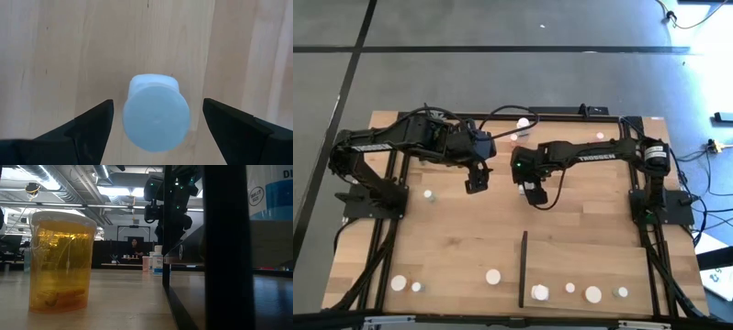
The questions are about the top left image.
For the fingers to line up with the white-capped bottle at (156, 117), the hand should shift 0.5 cm left.
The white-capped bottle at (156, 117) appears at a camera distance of 8.3 cm.
